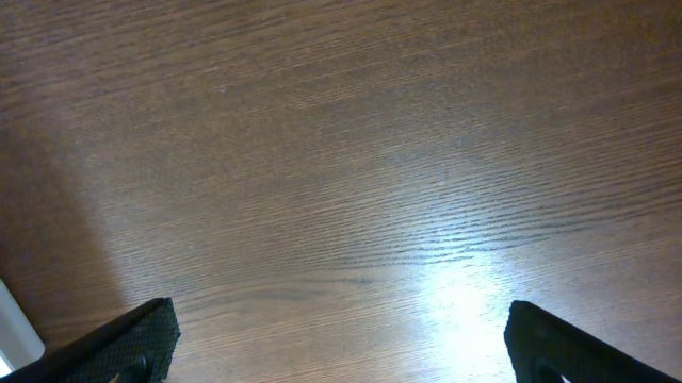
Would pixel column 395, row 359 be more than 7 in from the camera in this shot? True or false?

true

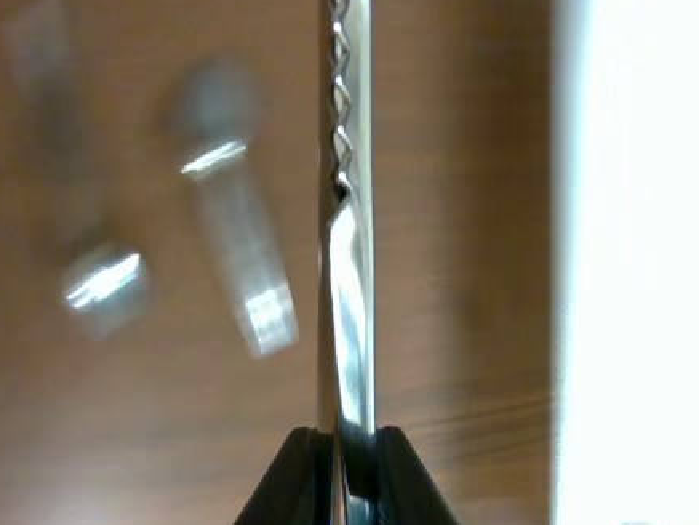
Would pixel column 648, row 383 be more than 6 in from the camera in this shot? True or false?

true

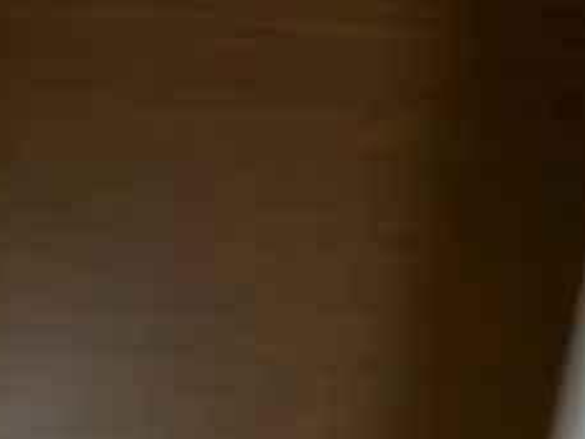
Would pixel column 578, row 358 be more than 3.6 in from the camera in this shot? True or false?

true

